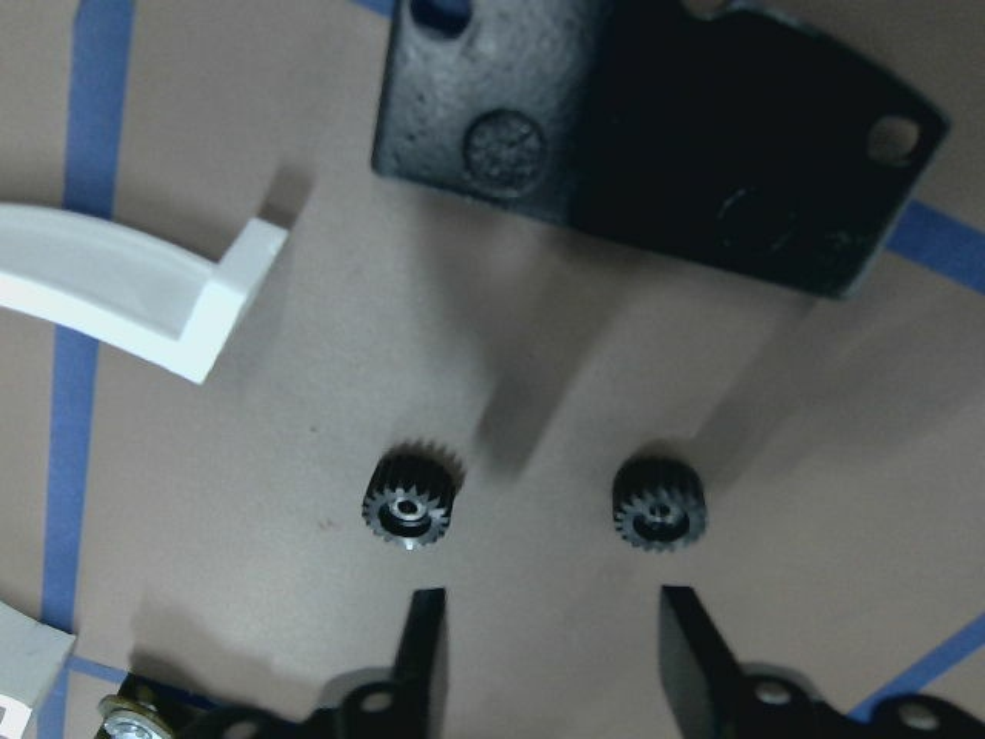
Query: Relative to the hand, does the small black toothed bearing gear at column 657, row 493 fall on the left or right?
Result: Right.
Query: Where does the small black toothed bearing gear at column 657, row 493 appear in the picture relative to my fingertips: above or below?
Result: Above.
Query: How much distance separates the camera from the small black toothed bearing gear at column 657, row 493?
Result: 16.3cm.
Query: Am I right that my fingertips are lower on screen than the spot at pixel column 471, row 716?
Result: No.
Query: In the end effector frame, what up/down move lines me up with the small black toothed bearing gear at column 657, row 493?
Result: 2.9cm up.
